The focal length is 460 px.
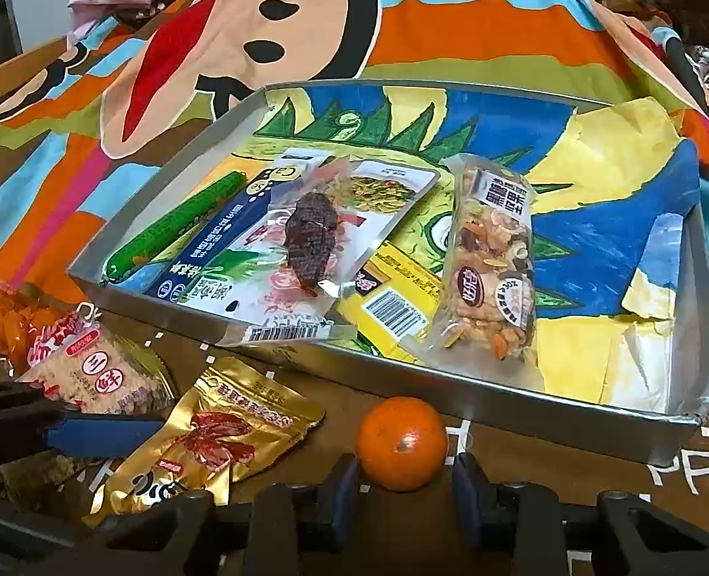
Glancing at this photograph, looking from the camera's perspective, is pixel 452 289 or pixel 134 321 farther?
pixel 134 321

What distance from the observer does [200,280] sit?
24.8cm

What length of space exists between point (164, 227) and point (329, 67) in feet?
0.83

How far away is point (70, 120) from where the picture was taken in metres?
0.42

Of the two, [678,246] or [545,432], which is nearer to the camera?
[545,432]

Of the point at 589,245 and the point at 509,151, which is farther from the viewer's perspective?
the point at 509,151

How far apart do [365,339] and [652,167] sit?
21.3 cm

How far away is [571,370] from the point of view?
0.17 metres

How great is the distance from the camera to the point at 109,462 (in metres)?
0.18

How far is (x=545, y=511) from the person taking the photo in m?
0.07

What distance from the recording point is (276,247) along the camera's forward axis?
238mm

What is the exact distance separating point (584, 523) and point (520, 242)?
0.14 meters

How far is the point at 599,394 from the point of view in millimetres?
164

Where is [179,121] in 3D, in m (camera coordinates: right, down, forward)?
(-0.171, -0.165, 0.407)

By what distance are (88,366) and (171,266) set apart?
0.09 m

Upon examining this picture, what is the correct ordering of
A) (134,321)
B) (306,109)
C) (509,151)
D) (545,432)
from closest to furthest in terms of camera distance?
1. (545,432)
2. (134,321)
3. (509,151)
4. (306,109)

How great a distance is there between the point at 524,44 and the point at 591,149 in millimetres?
143

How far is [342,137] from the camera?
35.8cm

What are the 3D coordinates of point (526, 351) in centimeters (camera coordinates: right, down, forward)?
(6.2, 2.2, 15.9)

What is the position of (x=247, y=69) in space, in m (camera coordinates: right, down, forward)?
(-0.113, -0.227, 0.432)

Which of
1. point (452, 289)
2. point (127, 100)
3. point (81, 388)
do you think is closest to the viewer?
point (452, 289)

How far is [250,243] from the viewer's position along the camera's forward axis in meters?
0.26

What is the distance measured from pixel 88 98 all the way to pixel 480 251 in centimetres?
52.0
